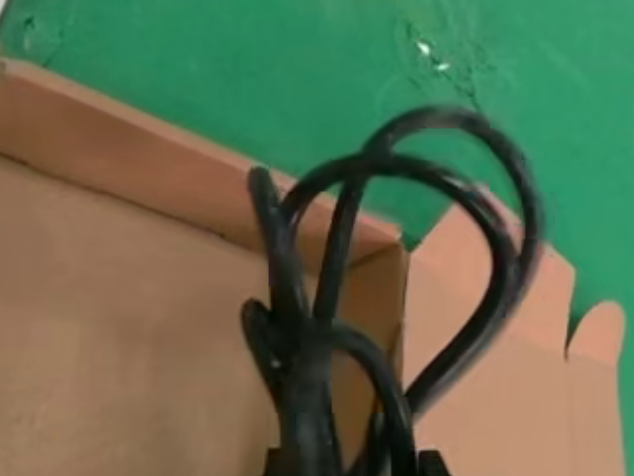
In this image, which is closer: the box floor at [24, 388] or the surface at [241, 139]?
The box floor at [24, 388].
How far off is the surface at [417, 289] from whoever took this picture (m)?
Around 0.335 metres.
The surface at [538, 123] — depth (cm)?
Around 51.3 centimetres.
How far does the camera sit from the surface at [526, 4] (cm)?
Around 54.6 centimetres.
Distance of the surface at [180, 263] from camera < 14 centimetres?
No.
